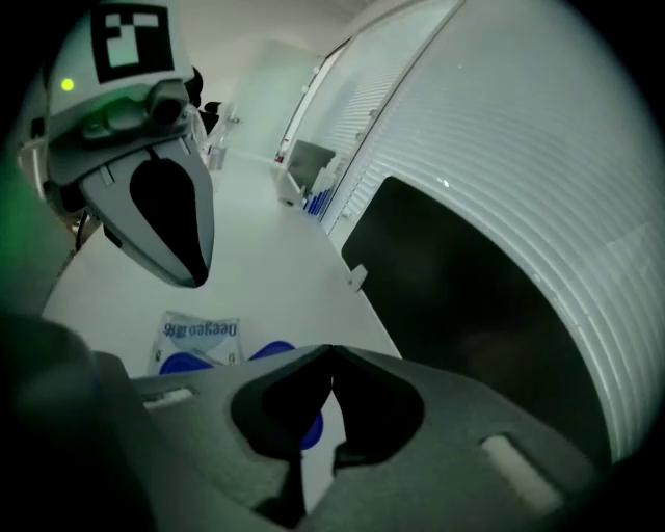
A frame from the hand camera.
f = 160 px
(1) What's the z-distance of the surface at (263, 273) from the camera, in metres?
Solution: 0.275 metres.
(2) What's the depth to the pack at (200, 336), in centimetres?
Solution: 13.9 centimetres.
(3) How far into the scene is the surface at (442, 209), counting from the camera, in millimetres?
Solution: 215 millimetres.
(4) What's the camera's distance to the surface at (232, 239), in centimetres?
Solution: 30.1 centimetres.
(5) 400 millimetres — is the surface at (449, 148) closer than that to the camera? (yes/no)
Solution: Yes.
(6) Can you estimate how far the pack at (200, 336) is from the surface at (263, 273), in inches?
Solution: 6.0 inches.
